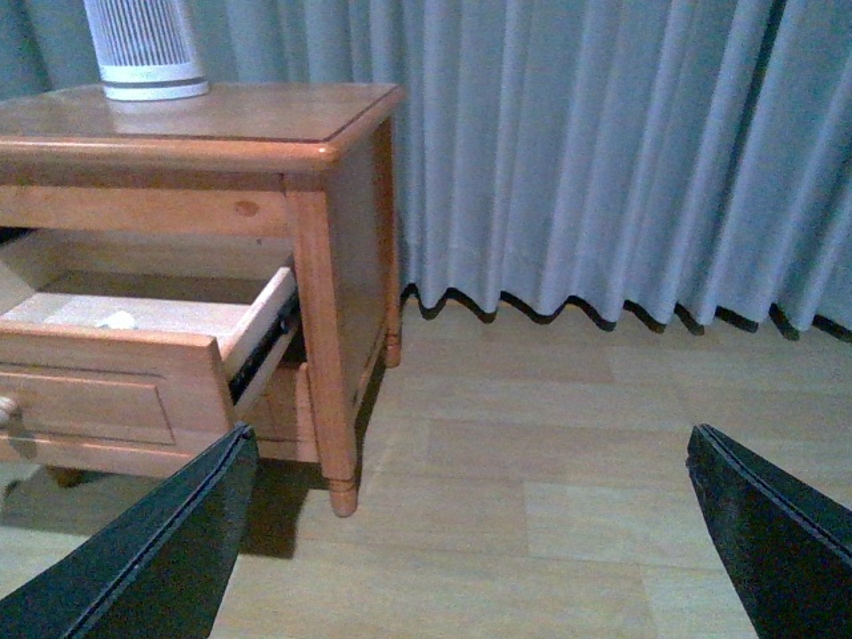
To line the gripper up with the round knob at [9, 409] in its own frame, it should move 32.6 centimeters to the left and 18.5 centimeters down.
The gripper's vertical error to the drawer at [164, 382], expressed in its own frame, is 15.1 centimeters down.
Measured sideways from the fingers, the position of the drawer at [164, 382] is 19.3 centimeters to the left.
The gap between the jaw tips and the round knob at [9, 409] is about 44.4 centimeters.
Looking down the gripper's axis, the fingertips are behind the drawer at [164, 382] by 22.5 centimeters.
